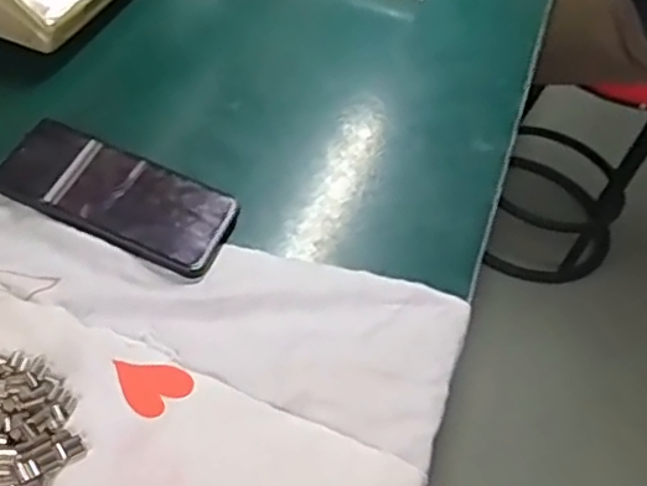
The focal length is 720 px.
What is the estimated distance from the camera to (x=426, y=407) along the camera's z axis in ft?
1.439

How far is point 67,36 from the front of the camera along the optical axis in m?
0.582

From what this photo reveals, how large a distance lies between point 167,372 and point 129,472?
2.68 inches

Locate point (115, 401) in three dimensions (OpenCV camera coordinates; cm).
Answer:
(-11.7, 8.9, 38.6)

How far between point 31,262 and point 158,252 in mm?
83

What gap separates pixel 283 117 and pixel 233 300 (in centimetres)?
21.6

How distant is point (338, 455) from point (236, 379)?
7.2 cm

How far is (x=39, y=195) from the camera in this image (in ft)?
1.536

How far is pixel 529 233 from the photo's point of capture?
163.7 cm

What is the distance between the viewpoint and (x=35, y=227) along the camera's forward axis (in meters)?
0.458

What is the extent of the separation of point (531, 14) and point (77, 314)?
0.577 m

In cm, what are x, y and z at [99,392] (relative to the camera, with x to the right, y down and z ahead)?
(-12.7, 8.5, 38.8)

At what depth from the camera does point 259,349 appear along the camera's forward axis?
431 mm

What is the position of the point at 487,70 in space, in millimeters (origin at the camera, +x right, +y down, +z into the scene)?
(137, -150, 709)

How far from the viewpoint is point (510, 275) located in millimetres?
1629

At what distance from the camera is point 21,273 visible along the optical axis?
0.433 metres

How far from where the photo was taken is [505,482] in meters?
1.285
